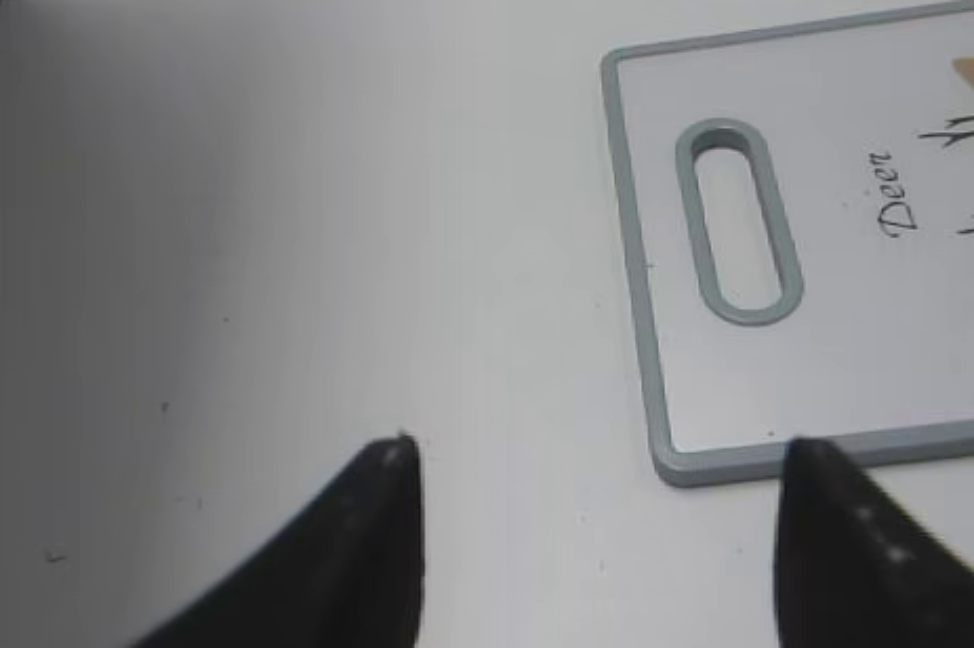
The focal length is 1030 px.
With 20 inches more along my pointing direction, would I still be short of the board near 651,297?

no

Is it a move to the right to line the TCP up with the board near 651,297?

yes

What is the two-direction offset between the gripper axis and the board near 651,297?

right: 0.9 inches, then down: 3.6 inches

